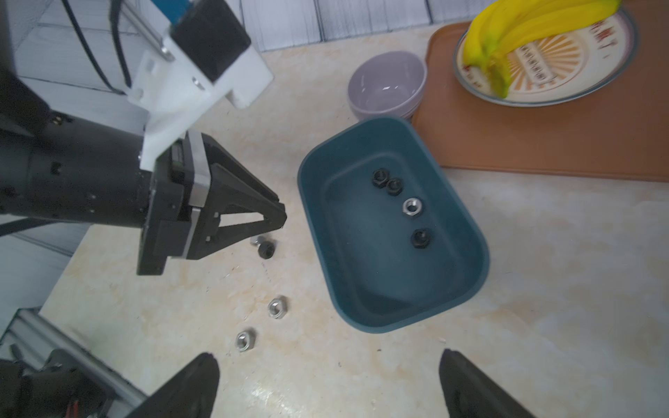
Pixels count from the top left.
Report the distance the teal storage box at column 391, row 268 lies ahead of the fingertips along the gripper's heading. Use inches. 7.1 inches
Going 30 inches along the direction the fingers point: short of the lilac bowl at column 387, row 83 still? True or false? false
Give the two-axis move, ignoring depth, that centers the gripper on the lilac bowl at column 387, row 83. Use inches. 3.6 inches to the right, 4.2 inches up
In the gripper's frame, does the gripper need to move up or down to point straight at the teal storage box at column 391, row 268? down
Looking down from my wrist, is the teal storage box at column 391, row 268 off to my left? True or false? false
